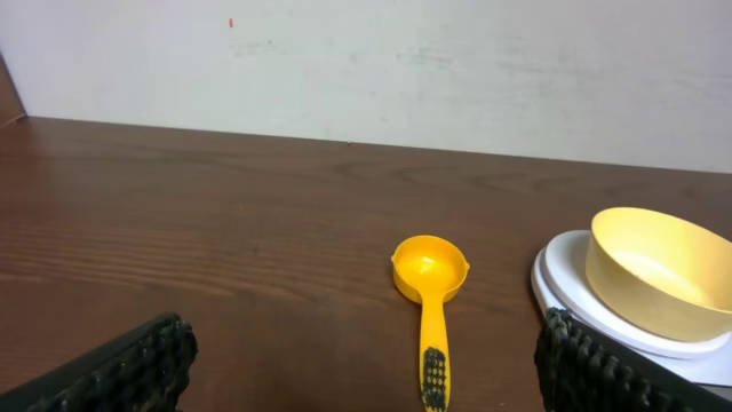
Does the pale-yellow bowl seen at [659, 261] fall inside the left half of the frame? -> no
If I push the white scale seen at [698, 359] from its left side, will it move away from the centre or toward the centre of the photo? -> away from the centre
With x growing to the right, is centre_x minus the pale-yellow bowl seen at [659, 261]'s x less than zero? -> yes
